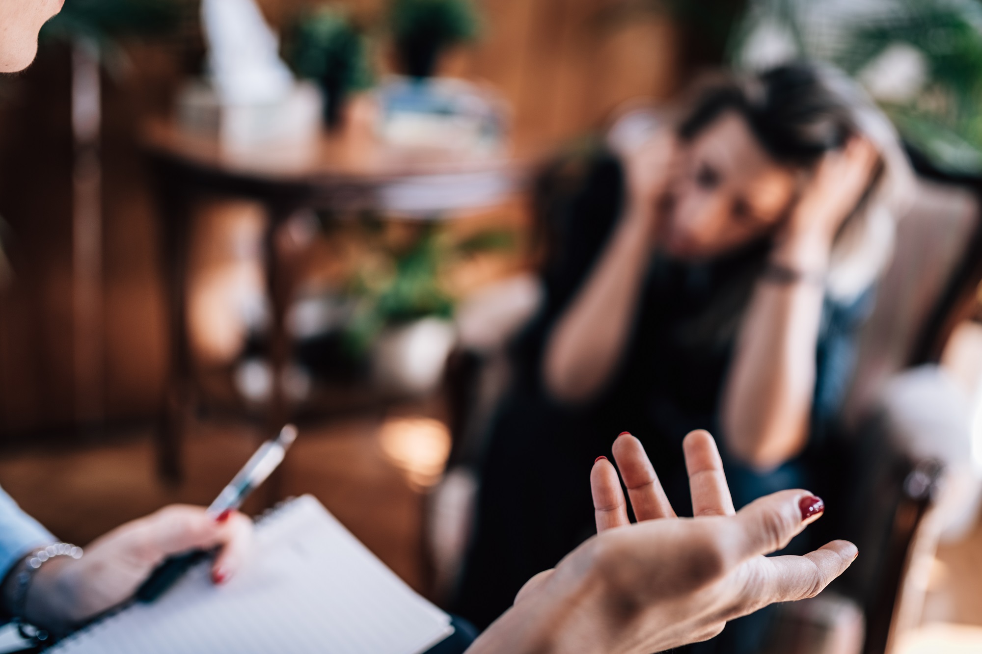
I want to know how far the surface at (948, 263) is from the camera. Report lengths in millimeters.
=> 1450 mm
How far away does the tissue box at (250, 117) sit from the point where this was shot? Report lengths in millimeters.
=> 1661 mm
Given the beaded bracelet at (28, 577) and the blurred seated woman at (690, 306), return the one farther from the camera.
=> the blurred seated woman
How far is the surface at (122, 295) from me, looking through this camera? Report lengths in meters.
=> 1.980 m
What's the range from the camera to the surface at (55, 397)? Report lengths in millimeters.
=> 1958 mm
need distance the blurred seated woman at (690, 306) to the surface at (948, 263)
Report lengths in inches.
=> 12.6 in
